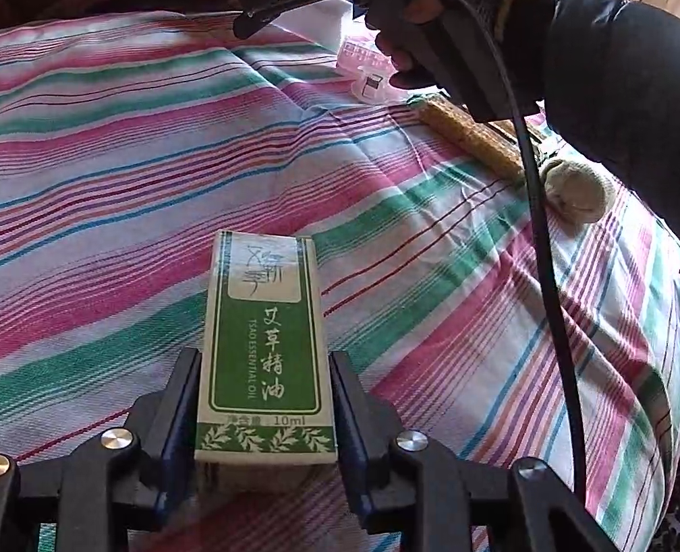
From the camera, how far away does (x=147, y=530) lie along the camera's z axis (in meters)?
0.062

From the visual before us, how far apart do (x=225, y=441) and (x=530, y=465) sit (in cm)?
6.8

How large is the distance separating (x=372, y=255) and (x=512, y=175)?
0.518 ft

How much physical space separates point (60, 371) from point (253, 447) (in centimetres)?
6.5

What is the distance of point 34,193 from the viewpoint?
0.445 feet

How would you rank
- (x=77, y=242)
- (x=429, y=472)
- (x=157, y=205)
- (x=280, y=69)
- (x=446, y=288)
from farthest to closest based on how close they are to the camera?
(x=280, y=69), (x=446, y=288), (x=157, y=205), (x=77, y=242), (x=429, y=472)

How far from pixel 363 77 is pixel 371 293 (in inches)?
7.42

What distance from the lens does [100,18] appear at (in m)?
0.259

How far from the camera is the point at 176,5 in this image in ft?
0.992

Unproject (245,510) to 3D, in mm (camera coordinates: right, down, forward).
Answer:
(-23, 64, 98)

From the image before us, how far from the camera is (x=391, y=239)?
193mm

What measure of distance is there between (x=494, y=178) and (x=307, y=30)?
19.6 cm

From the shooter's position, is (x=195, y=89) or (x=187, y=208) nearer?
(x=187, y=208)

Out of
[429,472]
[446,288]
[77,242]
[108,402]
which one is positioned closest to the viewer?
[429,472]

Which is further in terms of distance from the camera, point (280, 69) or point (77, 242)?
point (280, 69)

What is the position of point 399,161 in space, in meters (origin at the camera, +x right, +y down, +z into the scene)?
(0.038, -0.070, 0.248)

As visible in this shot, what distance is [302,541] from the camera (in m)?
0.097

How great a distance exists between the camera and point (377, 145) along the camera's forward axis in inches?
9.86

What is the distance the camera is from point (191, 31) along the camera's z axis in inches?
11.12

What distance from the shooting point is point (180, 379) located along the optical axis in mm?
96

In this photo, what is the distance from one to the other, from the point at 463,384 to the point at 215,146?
0.161 meters

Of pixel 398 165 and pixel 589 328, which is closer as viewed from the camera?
pixel 589 328

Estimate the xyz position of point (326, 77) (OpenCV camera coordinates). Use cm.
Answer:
(-0.6, -15.4, 29.8)
